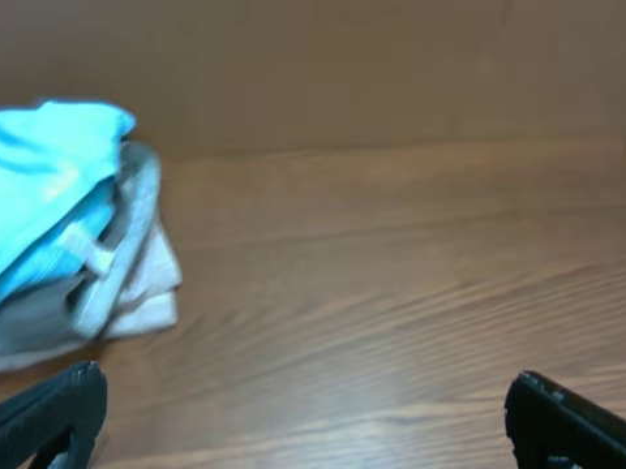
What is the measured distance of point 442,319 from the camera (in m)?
0.44

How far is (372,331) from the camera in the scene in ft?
1.39

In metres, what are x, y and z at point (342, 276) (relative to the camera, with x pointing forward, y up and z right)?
(0.466, -0.046, 0.032)

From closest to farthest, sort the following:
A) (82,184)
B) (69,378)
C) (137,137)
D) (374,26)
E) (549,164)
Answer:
1. (69,378)
2. (82,184)
3. (374,26)
4. (137,137)
5. (549,164)

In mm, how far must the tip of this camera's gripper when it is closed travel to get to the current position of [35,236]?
300

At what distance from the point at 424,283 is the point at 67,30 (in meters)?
0.45

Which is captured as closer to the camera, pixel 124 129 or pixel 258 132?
pixel 124 129

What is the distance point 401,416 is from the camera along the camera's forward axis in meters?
0.37

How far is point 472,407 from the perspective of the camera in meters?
0.38

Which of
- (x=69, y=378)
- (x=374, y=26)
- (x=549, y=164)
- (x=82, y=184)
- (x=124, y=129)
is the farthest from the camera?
(x=549, y=164)

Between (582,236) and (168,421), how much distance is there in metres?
0.53

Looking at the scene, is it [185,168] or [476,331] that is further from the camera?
[185,168]

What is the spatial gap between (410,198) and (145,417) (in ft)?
1.29

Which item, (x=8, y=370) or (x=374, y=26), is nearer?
(x=8, y=370)

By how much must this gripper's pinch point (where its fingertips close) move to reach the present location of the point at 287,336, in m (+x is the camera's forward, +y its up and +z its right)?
(0.317, -0.066, -0.023)

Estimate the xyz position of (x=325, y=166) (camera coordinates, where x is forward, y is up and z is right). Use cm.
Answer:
(58.7, 9.4, 1.7)

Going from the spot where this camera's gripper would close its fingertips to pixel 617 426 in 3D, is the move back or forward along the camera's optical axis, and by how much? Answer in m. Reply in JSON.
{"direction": "back", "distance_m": 0.028}

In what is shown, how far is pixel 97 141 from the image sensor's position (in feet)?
1.23

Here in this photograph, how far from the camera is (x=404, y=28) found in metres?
0.50

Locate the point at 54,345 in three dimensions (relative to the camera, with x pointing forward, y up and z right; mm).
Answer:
(344, -92, -213)

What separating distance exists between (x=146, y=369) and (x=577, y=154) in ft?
2.22

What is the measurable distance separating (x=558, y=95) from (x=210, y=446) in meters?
0.66

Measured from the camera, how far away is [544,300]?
469 millimetres

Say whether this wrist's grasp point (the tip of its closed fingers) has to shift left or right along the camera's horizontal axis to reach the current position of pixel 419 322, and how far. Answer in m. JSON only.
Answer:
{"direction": "right", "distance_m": 0.111}

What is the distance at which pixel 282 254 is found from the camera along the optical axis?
0.48 metres

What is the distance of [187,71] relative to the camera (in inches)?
18.85

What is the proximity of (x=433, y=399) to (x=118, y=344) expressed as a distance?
295mm
